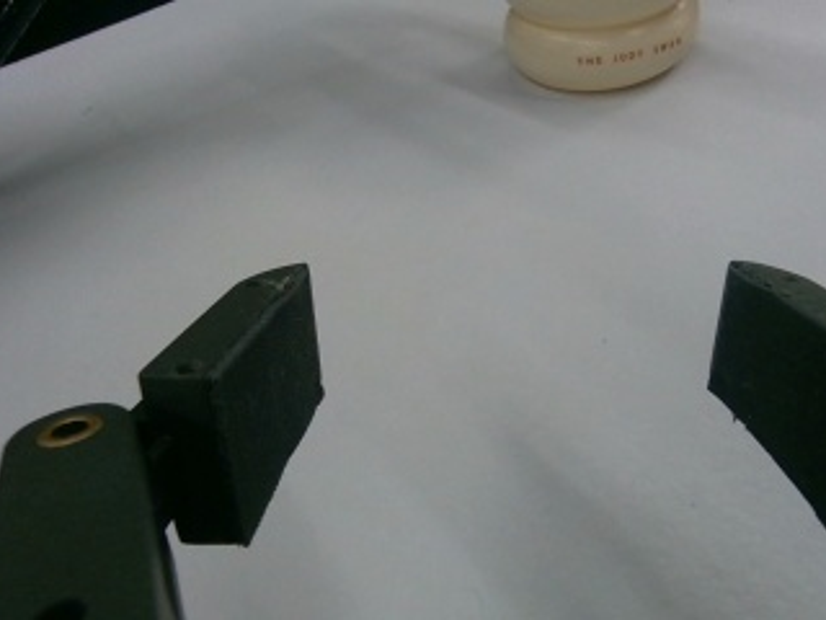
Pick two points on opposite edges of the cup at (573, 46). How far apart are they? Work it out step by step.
Physical span: about 9.3 cm
Endpoints: (507, 46), (690, 46)
Span in pixels = 690 - 507 = 183 px
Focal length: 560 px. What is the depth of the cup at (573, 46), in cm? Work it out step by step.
Depth = focal length * physical span / span in pixels = 560 * 9.3 / 183 = 28.5 cm
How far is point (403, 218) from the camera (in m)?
0.246
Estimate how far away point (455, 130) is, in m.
0.288
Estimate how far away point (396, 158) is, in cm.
27.8
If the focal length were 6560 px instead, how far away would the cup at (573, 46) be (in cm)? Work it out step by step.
Depth = focal length * physical span / span in pixels = 6560 * 9.3 / 183 = 333.4 cm
